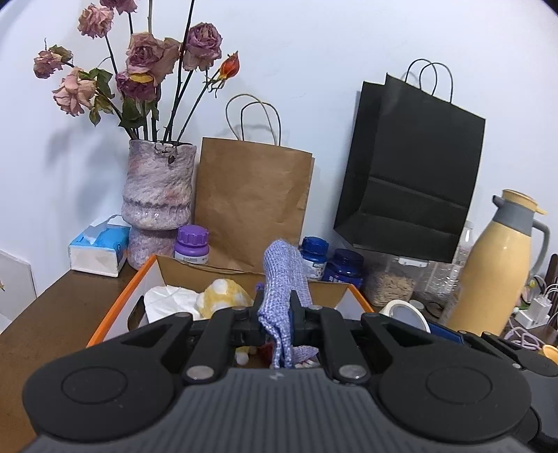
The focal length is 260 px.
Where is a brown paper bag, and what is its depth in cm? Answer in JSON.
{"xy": [251, 206], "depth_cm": 45.4}
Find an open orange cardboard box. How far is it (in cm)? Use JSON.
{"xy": [122, 299], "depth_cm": 24.7}
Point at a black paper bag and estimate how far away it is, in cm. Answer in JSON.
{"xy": [412, 174], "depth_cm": 42.2}
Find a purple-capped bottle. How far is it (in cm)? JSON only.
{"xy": [192, 244], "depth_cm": 41.3}
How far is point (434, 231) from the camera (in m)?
0.45
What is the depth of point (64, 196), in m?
0.48
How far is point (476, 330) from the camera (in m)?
0.33
